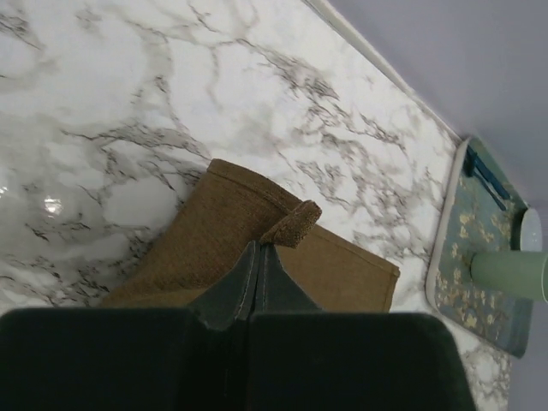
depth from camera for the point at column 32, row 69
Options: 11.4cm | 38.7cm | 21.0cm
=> 21.0cm
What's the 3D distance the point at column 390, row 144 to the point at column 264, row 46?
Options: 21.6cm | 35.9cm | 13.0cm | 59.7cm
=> 21.6cm
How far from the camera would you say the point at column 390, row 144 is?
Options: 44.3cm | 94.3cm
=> 44.3cm
